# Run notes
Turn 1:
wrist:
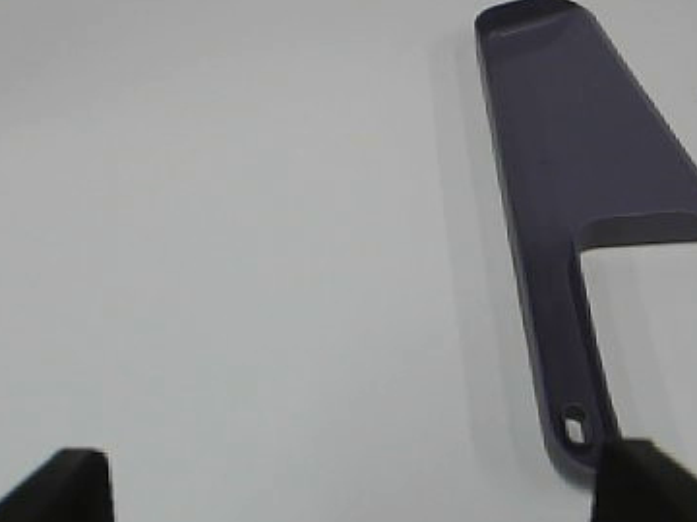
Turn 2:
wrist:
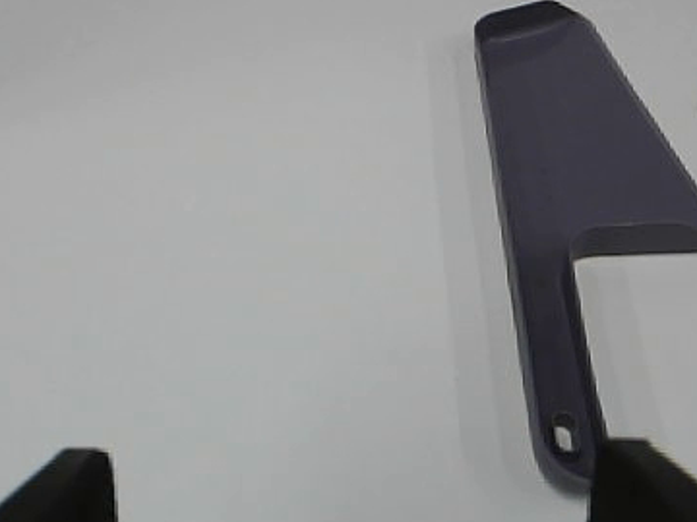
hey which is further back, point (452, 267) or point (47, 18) Point (47, 18)
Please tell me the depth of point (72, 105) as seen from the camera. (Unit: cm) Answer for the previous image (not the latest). ~57.5 cm
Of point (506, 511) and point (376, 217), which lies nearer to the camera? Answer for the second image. Point (506, 511)
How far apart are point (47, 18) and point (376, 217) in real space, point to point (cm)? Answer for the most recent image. ~28.5 cm
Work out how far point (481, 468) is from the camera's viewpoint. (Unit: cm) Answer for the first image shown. ~39.7 cm
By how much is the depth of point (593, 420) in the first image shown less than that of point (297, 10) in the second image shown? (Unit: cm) 22.2 cm
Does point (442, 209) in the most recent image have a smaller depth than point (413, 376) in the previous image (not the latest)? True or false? False
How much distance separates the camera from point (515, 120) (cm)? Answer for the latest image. ~54.4 cm
